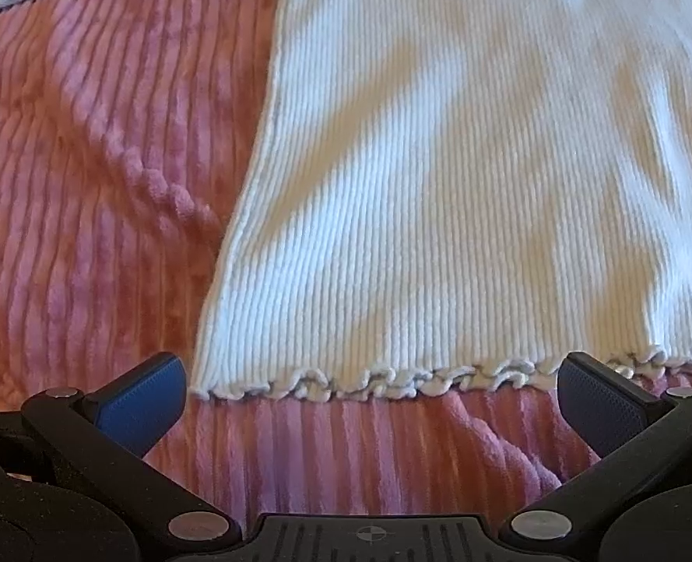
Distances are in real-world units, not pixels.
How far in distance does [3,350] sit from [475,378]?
23.9cm

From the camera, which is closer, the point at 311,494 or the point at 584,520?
the point at 584,520

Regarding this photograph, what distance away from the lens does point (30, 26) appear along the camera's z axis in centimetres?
36.6

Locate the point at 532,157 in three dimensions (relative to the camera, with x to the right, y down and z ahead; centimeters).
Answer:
(9.4, -6.1, 27.9)

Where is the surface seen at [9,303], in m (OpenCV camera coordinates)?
(-0.182, 0.017, 0.277)

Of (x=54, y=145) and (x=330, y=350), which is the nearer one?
(x=330, y=350)

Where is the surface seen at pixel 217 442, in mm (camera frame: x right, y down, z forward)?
(-56, 71, 245)

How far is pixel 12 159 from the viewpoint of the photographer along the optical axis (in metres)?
0.316

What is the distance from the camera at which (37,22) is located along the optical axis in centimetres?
36.8

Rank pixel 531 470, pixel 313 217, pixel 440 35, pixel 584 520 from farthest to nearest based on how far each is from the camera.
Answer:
pixel 440 35 > pixel 313 217 > pixel 531 470 > pixel 584 520

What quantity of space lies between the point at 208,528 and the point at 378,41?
30.2 centimetres

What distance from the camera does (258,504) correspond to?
0.235 m

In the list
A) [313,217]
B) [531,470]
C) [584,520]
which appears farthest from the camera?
[313,217]

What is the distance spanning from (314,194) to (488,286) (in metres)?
0.093

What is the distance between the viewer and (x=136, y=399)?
11.5 centimetres

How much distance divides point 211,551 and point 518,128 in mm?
270

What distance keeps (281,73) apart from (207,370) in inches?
6.50

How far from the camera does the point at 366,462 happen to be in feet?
0.792

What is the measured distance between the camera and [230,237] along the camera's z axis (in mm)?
266

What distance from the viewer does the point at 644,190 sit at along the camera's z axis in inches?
10.46

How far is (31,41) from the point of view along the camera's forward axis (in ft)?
1.166

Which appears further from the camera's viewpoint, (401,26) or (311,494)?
(401,26)

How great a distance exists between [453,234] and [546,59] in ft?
0.398
